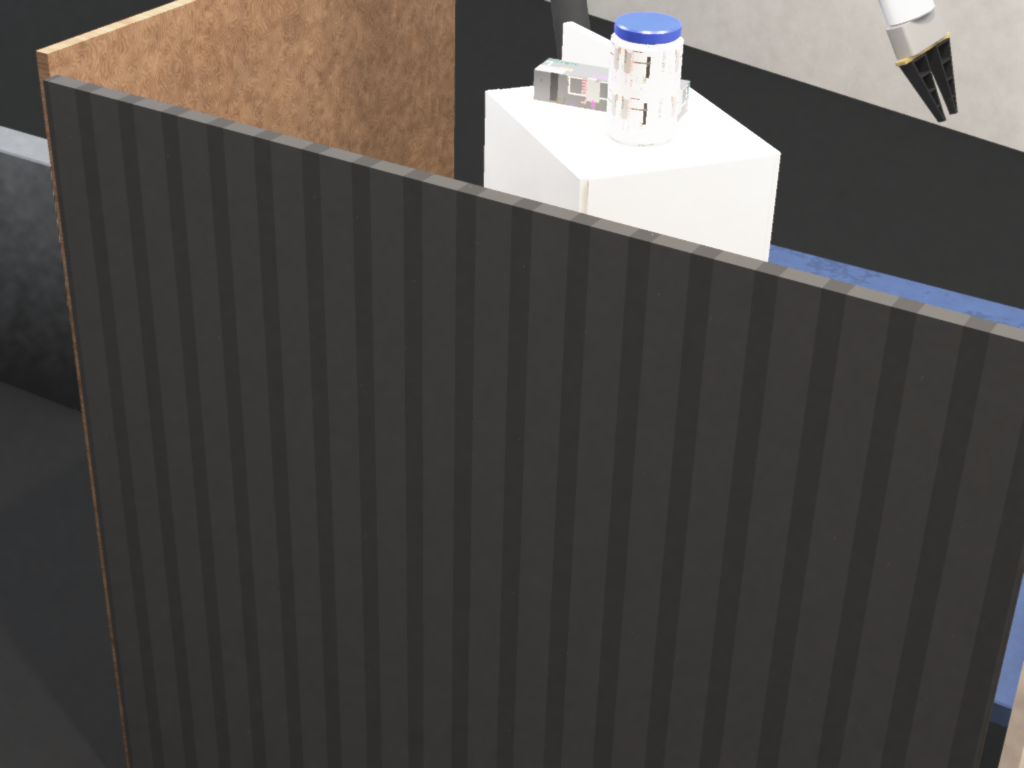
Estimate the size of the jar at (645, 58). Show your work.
True size ≈ 14.8 cm
Edges: (640, 145), (648, 12)
Apparent size = sqrt((648 - 640)^2 + (145 - 12)^2) = 133 px
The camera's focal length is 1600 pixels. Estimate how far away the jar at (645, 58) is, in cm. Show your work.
Distance from the camera = focal length * true size / apparent size = 1600 * 14.8 / 133 = 178.0 cm
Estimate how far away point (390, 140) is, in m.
2.76
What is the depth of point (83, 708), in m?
2.87
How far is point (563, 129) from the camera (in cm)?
185.7
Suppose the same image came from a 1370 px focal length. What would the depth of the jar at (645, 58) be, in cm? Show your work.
Distance from the camera = focal length * true size / apparent size = 1370 * 14.8 / 133 = 152.5 cm
